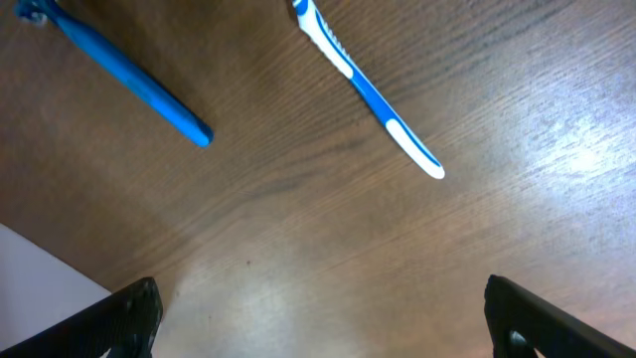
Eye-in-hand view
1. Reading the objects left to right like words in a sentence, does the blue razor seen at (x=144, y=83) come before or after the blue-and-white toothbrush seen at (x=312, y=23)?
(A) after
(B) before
B
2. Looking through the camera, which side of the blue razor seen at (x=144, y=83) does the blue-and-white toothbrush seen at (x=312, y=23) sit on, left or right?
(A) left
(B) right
B
